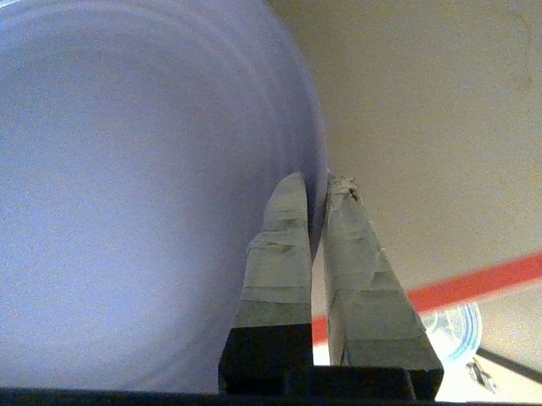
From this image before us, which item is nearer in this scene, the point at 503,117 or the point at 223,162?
the point at 503,117

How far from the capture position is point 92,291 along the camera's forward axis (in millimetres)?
174

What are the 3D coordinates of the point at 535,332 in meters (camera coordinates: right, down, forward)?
(0.199, 0.098, 0.265)

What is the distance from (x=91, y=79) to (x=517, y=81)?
19.2cm

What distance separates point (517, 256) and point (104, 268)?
0.175 meters

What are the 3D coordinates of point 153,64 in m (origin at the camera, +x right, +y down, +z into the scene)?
(-0.058, -0.069, 0.182)

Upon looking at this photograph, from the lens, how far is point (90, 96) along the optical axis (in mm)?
181

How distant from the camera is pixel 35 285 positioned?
0.561 feet

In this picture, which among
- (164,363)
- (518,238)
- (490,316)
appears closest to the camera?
(518,238)

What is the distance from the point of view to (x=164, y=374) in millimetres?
159

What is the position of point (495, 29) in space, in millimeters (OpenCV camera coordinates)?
(91, -71, 144)

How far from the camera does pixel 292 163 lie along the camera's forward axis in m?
0.155

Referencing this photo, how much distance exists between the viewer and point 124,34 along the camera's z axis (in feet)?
0.590

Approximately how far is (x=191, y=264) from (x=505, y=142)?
14.4cm

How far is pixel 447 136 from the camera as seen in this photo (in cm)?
14.4

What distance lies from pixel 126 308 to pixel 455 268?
0.144 metres

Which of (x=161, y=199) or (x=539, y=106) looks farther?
(x=161, y=199)

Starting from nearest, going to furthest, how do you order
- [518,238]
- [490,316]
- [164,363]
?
[518,238]
[164,363]
[490,316]

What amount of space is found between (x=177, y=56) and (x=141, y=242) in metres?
0.091

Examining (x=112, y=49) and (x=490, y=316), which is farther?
(x=490, y=316)

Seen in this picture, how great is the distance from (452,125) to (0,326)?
21.5 cm

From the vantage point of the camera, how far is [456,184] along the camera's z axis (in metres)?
0.139

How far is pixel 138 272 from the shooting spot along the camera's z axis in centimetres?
17.6
